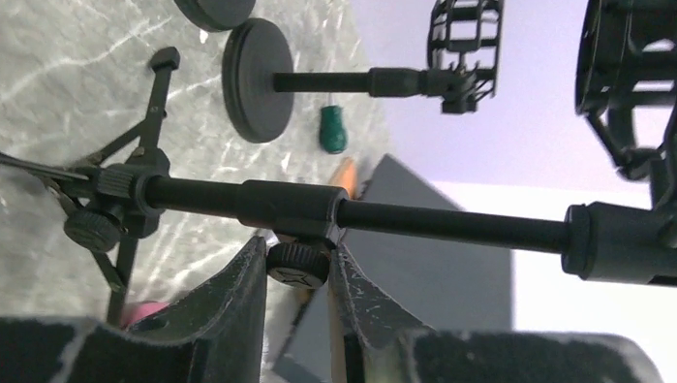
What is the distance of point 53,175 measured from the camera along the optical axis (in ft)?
0.594

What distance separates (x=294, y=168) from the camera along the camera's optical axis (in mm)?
481

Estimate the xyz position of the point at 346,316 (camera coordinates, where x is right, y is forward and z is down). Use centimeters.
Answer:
(0.1, 8.1, 2.4)

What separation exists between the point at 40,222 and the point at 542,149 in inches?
34.92

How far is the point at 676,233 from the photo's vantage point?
4.21 inches

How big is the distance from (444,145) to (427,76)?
62.6 cm

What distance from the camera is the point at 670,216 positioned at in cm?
11.2

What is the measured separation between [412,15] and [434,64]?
29.6 cm

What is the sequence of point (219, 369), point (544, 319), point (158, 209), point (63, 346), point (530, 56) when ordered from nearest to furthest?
point (63, 346), point (219, 369), point (158, 209), point (530, 56), point (544, 319)

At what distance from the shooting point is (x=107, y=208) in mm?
176

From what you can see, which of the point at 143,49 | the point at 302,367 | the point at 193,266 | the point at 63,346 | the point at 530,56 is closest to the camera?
the point at 63,346

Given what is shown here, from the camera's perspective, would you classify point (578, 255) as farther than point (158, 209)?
No

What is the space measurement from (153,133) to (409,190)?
542 millimetres

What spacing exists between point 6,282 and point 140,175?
90 millimetres

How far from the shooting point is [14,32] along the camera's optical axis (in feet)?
0.598

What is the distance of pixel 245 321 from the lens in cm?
9.5

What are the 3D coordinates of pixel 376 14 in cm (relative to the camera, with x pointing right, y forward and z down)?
(5.5, 62.3, -26.2)

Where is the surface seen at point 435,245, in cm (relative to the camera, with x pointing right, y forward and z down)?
(14.6, 64.2, 8.3)

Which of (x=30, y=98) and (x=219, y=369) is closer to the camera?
(x=219, y=369)

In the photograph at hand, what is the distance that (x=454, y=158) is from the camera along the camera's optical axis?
977 millimetres

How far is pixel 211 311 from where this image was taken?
8.1cm

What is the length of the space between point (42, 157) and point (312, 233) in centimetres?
15.5
